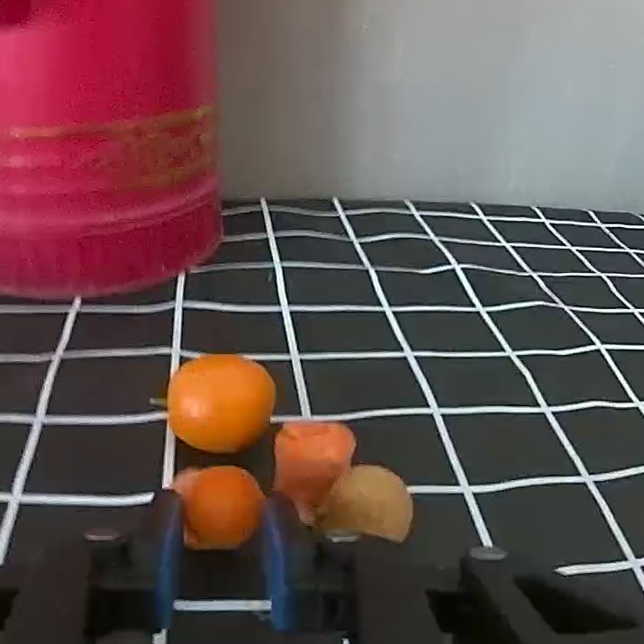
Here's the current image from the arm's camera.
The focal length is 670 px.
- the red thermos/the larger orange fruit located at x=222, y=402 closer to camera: the larger orange fruit
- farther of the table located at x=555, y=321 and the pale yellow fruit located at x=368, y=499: the table
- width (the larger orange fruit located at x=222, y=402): 3.3 centimeters
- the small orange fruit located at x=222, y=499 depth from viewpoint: 14.3 centimeters
